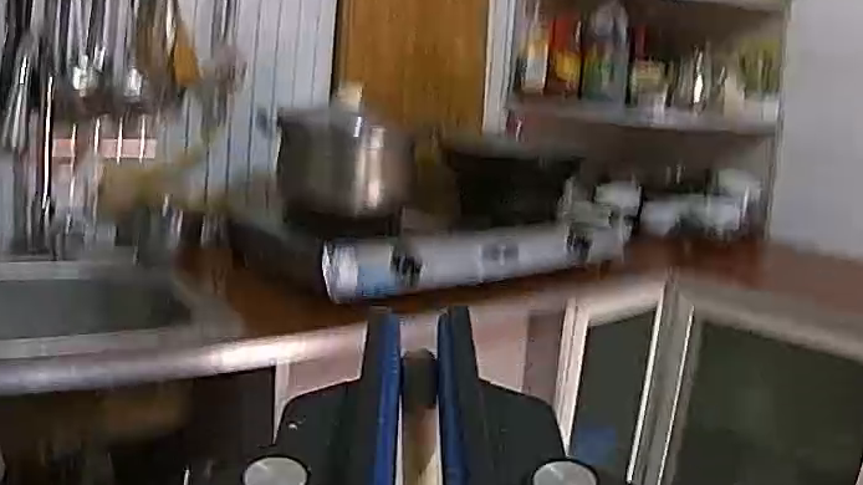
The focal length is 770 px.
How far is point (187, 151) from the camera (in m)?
1.439
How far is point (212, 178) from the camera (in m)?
1.495
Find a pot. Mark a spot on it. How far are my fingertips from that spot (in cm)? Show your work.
Where the fingertips would meet: at (414, 343), depth ≈ 13.1 cm
Pot: at (343, 162), depth ≈ 125.1 cm
Forward = object depth - fingertip depth = 125.1 - 13.1 = 112.0 cm
Right of the fingertips ≈ -11.7 cm
Down from the fingertips ≈ -0.3 cm
Straight-line distance = √(forward² + right² + down²) = √(112.0² + (-11.7)² + (-0.3)²) = 112.6 cm
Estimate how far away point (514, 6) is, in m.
1.985
